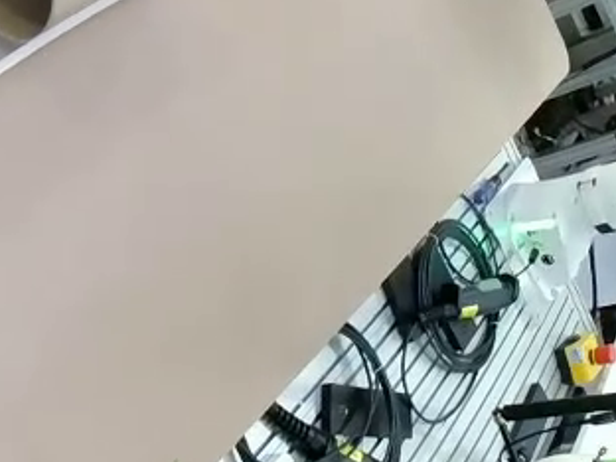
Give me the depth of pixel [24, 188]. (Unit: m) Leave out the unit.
0.468
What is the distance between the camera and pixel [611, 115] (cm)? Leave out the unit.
278.4
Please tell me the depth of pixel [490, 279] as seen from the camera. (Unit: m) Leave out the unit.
1.055
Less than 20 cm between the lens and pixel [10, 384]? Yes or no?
no
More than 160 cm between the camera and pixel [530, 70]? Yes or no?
no
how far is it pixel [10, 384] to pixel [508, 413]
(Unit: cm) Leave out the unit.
69.1
